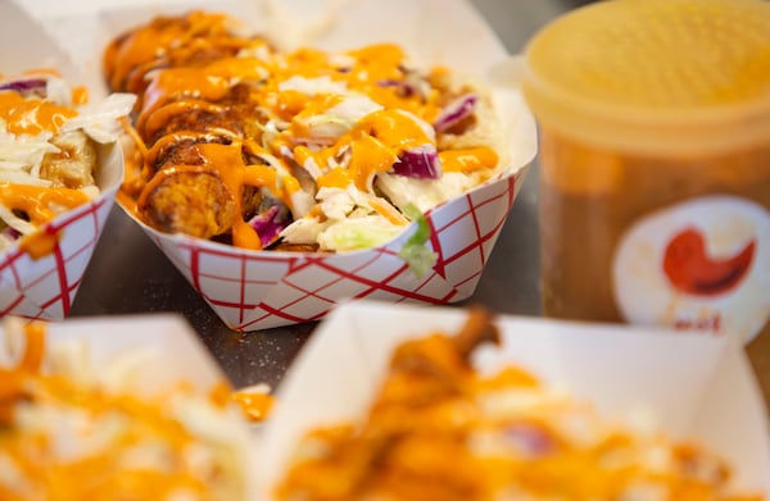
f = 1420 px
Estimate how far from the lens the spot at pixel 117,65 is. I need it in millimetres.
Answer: 623 millimetres
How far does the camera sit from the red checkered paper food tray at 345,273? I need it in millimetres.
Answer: 479 millimetres
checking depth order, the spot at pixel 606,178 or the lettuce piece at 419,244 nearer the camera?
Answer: the spot at pixel 606,178
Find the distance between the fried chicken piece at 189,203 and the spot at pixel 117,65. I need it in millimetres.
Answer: 158 millimetres
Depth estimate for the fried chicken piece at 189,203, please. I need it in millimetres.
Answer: 488 millimetres
